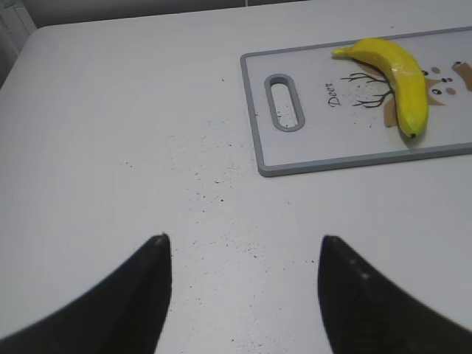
Please estimate the fingertips' distance from the cutting board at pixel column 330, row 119.
A. 50.4 centimetres
B. 35.8 centimetres
-> B
